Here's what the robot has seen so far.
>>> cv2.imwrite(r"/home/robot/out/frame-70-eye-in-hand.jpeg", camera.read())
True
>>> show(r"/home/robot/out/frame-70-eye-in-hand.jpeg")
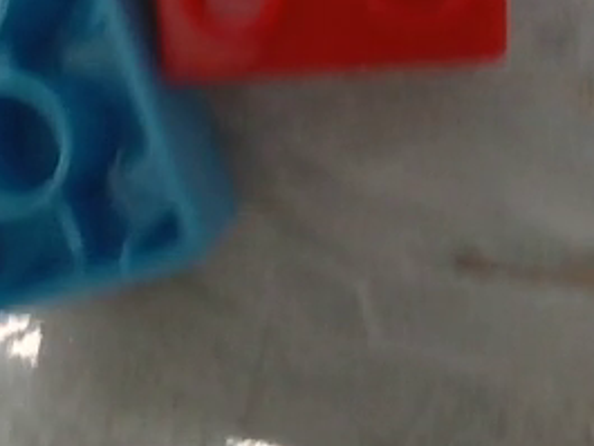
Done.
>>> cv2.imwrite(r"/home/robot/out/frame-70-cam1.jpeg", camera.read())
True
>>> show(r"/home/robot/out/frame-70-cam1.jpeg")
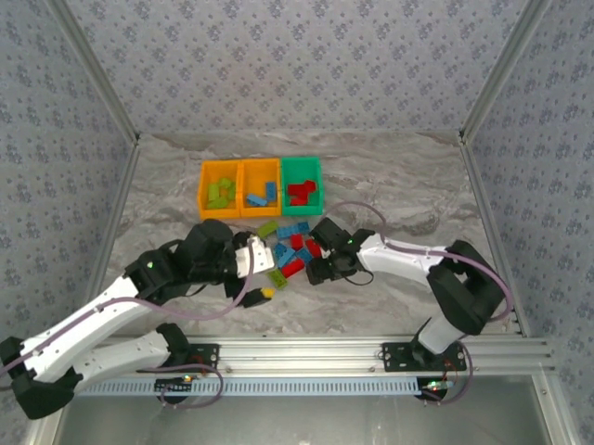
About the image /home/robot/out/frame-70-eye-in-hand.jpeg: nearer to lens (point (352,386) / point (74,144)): point (74,144)
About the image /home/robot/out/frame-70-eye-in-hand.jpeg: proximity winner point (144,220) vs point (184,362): point (144,220)
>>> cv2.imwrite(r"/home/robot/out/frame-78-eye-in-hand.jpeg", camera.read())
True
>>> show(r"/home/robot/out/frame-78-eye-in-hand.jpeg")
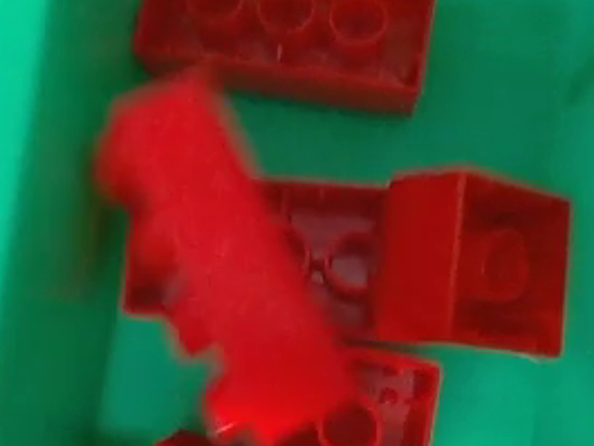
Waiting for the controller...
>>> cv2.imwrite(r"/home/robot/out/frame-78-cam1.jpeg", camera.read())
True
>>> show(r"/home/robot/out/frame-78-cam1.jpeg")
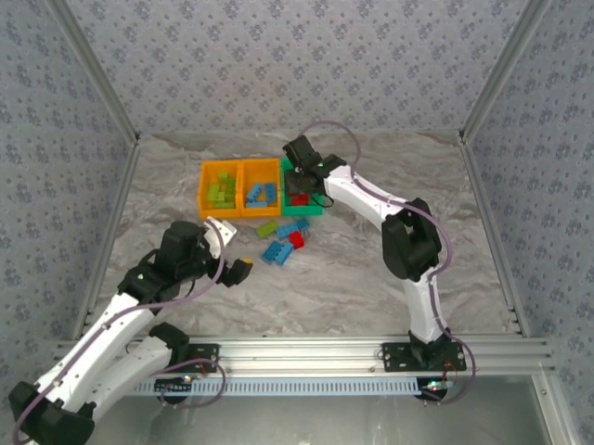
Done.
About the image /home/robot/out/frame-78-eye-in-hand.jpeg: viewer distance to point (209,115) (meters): 0.16
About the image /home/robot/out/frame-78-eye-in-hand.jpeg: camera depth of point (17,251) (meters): 0.13
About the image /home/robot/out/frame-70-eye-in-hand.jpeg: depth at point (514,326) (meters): 0.10
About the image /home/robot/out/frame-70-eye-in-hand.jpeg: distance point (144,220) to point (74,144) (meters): 0.01
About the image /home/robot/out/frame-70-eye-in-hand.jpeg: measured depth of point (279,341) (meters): 0.11
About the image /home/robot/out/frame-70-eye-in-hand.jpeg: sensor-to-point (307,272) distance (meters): 0.10
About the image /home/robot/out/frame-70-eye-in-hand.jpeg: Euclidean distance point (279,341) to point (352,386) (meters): 0.01
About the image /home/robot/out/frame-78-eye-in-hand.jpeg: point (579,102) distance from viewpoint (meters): 0.19
